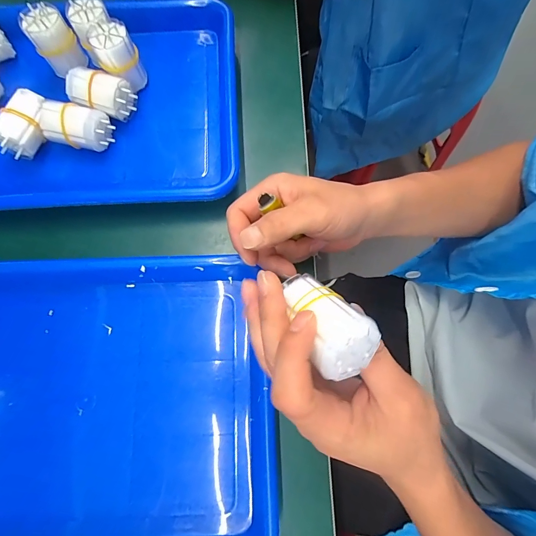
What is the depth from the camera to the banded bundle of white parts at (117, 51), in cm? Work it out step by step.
Edges: (98, 23), (136, 92)
Actual size across the line of sight ≈ 8.2 cm
Apparent size = √((136 - 98)² + (92 - 23)²) = 79 px
Focal length ≈ 330 px
Distance = focal length · actual size / apparent size = 330 · 8.2 / 79 = 34.3 cm
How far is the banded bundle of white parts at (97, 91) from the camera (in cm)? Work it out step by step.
Edges: (65, 77), (136, 105)
Actual size across the line of sight ≈ 8.0 cm
Apparent size = √((136 - 65)² + (105 - 77)²) = 76 px
Distance = focal length · actual size / apparent size = 330 · 8.0 / 76 = 34.7 cm
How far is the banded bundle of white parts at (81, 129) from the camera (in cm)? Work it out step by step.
Edges: (38, 119), (114, 140)
Actual size across the line of sight ≈ 8.2 cm
Apparent size = √((114 - 38)² + (140 - 119)²) = 79 px
Distance = focal length · actual size / apparent size = 330 · 8.2 / 79 = 34.3 cm
